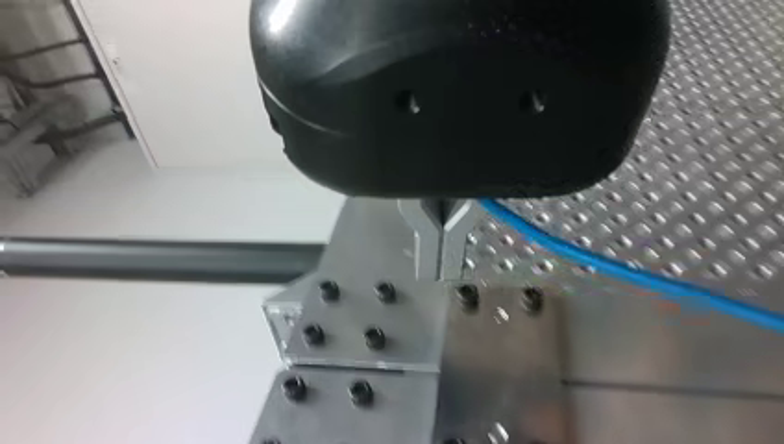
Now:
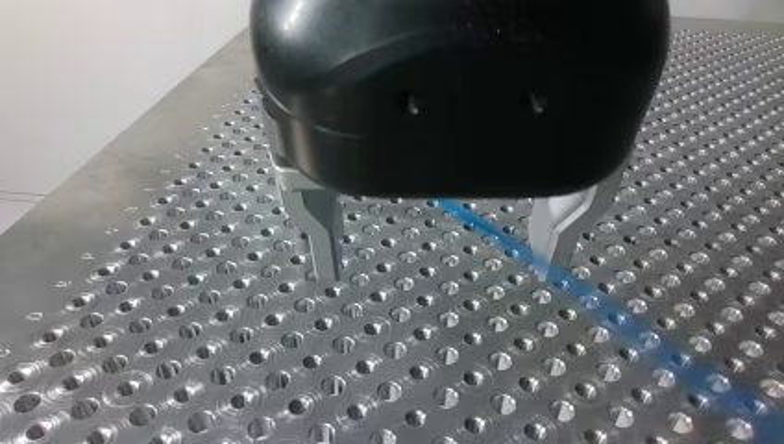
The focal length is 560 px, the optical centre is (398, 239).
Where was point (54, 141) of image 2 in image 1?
[214, 120]
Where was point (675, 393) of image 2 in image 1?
out of view
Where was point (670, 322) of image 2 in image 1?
out of view
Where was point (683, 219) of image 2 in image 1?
out of view
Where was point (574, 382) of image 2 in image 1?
out of view
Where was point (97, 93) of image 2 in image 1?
[248, 73]
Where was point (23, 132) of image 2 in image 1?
[187, 115]
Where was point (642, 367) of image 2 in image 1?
out of view
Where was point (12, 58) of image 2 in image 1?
[175, 50]
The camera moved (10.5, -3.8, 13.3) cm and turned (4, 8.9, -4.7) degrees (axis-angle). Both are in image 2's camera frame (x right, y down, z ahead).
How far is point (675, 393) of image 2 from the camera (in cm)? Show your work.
Match in image 1: out of view, so can't triangulate
Depth by eye ≈ 20.4 cm
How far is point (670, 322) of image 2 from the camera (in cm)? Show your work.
Match in image 1: out of view, so can't triangulate
Depth by eye ≈ 23.6 cm
